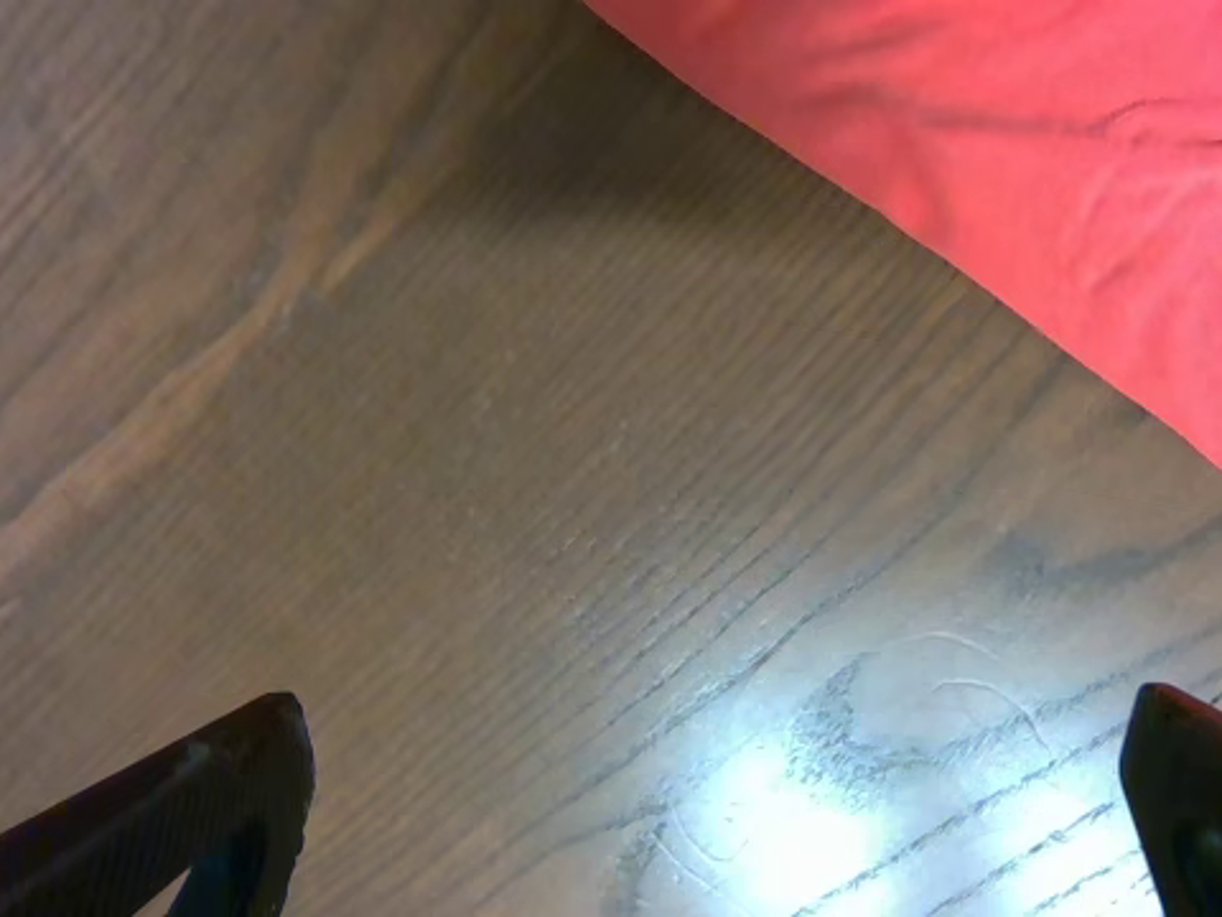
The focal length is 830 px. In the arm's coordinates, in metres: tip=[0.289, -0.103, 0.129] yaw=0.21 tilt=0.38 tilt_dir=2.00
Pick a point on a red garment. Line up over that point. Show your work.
Red garment: pixel (1218, 177)
Going straight down, the gripper lands at: (755, 550)
Error right in the image ≈ 0.118 m
Error up in the image ≈ 0.101 m
Image right, in the arm's axes = (cos(yaw), sin(yaw)) = (cos(0.21), sin(0.21)) = (0.978, 0.208)
Image up, in the arm's axes = (-sin(yaw), cos(yaw)) = (-0.208, 0.978)
Move = error right × image right + error up × image up = 0.118 × (0.978, 0.208) + 0.101 × (-0.208, 0.978) = (0.094, 0.123) m
New position = tip + move = (0.289, -0.103) + (0.094, 0.123) = (0.383, 0.020) m
Distance to move = √(0.094² + 0.123²) = 0.155 m
Already lined up (within 0.02 m)? 0.155 ≥ 0.02, so no
